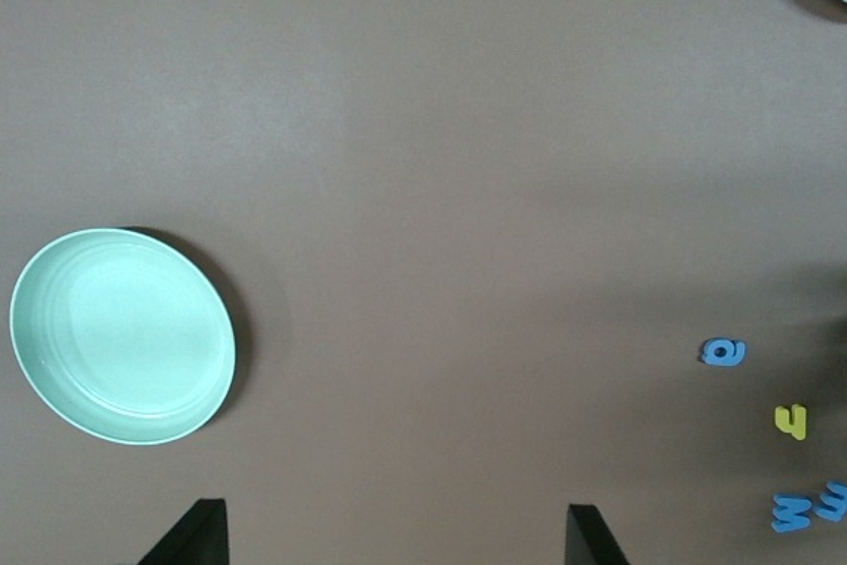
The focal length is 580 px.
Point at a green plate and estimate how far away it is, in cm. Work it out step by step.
Location: (121, 329)
Endpoints: (12, 336), (232, 336)
Span in pixels = 232 - 12 = 220 px
Actual span ≈ 19.4 cm
Depth = focal length · actual span / span in pixels = 580 · 19.4 / 220 = 51.1 cm
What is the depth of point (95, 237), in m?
0.483
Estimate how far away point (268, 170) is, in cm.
48.0
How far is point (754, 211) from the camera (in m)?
0.476
